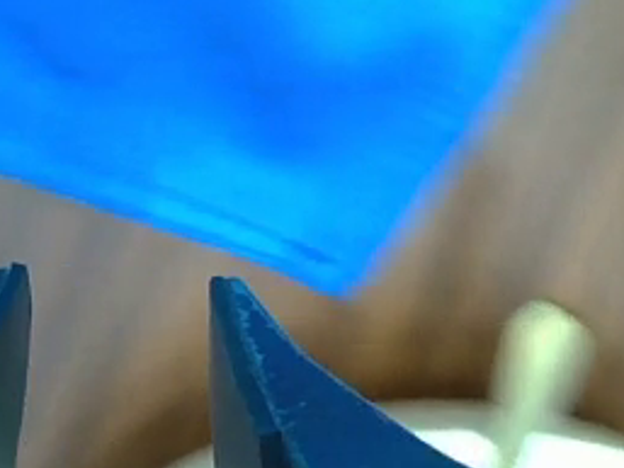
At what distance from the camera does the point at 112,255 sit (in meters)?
0.20

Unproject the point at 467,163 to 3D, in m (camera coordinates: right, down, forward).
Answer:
(0.031, -0.015, 0.198)

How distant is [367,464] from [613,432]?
0.605 ft

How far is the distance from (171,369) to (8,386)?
0.11 m

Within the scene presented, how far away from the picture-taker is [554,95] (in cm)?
19.1

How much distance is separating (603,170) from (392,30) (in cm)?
5.7

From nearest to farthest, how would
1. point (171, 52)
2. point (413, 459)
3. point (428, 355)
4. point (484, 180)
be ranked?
point (413, 459)
point (171, 52)
point (484, 180)
point (428, 355)

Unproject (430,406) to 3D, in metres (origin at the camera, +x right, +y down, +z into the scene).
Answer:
(0.027, 0.040, 0.232)

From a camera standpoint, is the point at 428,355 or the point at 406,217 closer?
the point at 406,217

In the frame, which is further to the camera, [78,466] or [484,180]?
[78,466]

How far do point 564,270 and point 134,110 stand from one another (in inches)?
3.98

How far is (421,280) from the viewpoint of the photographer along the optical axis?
0.21m

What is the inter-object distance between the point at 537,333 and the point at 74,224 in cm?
10.7

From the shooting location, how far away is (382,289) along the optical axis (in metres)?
0.21

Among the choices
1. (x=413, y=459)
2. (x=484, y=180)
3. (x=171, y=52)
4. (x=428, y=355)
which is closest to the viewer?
(x=413, y=459)

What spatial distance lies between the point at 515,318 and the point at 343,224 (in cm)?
4.9

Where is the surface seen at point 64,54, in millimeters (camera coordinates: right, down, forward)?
(-46, -34, 171)

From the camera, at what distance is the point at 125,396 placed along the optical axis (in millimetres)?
226

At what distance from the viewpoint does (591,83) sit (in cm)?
19.1

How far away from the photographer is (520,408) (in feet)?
0.73

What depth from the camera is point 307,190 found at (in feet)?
0.65

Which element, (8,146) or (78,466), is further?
(78,466)

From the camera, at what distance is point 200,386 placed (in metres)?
0.23
